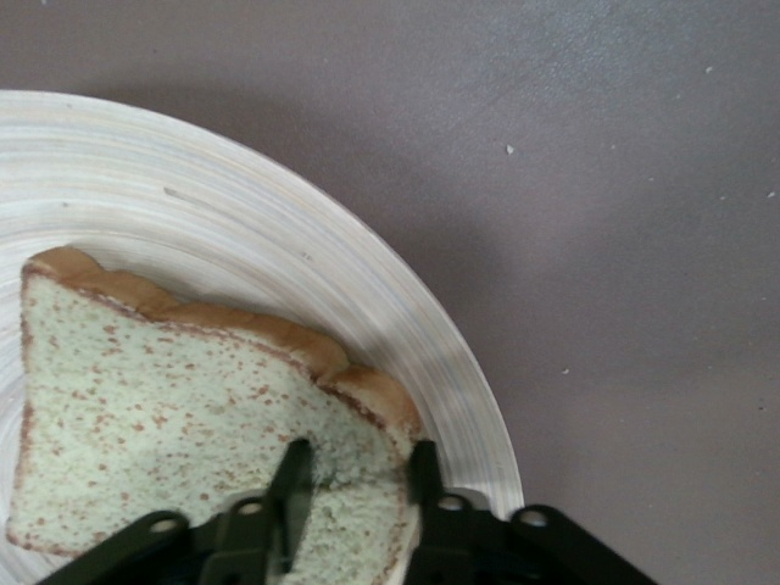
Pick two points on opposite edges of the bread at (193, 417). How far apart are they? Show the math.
Real span ≈ 12.3 cm
Opposite edges: (26, 400), (417, 440)
Span in the image = sqrt((417 - 26)^2 + (440 - 400)^2) = 393 px
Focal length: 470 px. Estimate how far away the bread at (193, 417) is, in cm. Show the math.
Depth = focal length * real span / span in the image = 470 * 12.3 / 393 = 14.7 cm
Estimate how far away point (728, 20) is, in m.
0.153
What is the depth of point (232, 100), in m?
0.163
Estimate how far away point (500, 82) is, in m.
0.159
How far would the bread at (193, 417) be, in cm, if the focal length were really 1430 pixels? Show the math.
Depth = focal length * real span / span in the image = 1430 * 12.3 / 393 = 44.8 cm
